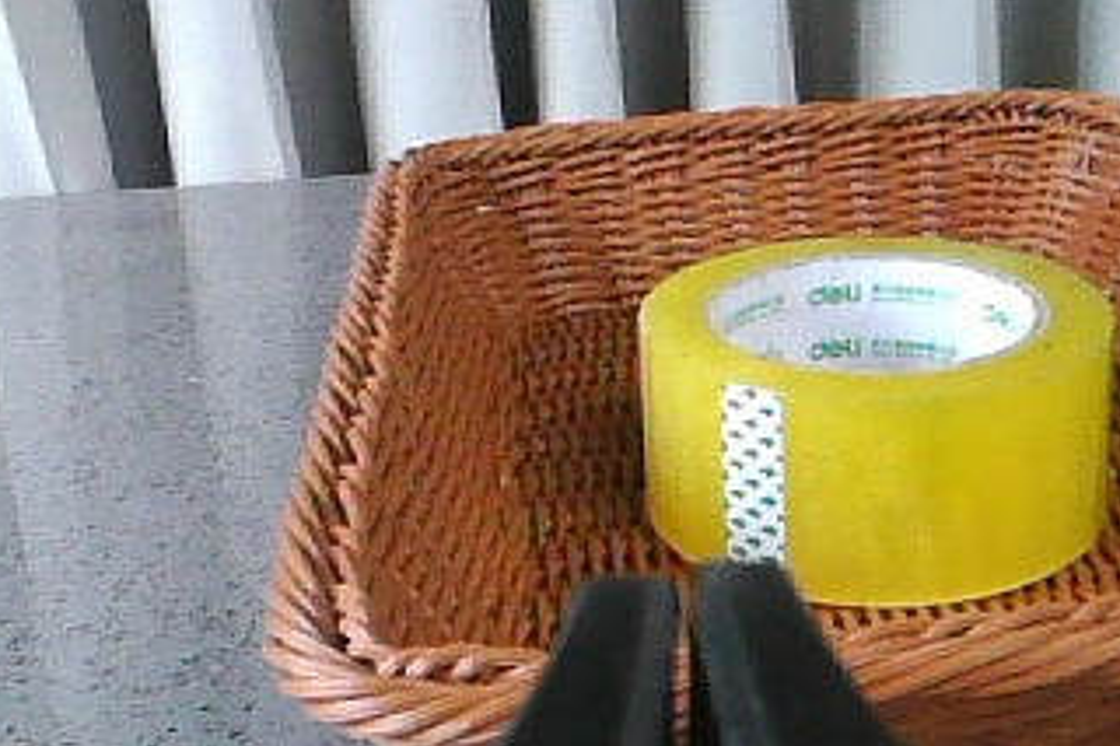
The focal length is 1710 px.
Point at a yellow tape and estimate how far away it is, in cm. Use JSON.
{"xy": [876, 415], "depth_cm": 34.9}
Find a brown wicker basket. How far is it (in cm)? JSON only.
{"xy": [467, 684], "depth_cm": 24.2}
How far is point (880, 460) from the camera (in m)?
0.351
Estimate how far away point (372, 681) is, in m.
0.240
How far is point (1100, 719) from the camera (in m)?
0.258
